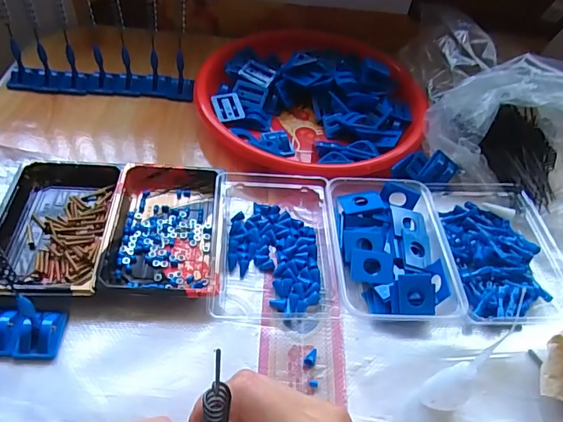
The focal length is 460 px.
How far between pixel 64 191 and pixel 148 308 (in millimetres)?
177

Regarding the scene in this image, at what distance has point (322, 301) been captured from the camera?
0.43 m

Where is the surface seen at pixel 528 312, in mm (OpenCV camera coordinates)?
(248, 102, 458)

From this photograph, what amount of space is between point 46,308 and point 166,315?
103 mm

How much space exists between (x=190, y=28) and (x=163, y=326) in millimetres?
524

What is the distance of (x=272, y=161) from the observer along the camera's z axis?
1.743ft

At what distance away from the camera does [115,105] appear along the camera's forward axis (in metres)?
0.62

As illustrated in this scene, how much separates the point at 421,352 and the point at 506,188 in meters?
0.24

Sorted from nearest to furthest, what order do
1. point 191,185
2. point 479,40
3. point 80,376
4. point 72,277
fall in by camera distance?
point 80,376 < point 72,277 < point 191,185 < point 479,40

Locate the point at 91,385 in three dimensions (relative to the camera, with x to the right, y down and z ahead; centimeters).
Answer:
(-15.2, 13.9, 36.4)

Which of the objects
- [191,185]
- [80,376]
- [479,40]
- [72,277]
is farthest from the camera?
[479,40]

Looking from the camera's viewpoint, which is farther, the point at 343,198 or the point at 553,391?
the point at 343,198

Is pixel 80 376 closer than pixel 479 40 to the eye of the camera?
Yes

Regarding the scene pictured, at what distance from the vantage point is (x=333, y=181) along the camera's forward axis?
1.629 feet

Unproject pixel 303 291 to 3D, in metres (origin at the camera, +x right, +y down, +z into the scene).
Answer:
(0.021, 0.077, 0.436)

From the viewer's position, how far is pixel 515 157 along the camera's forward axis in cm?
56.8

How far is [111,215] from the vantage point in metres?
0.45

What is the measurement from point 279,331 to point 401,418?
12.4cm

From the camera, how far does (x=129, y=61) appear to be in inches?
23.76

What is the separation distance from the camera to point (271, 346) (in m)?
0.40

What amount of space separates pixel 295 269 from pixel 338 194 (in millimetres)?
101

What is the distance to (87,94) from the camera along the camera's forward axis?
0.62 meters
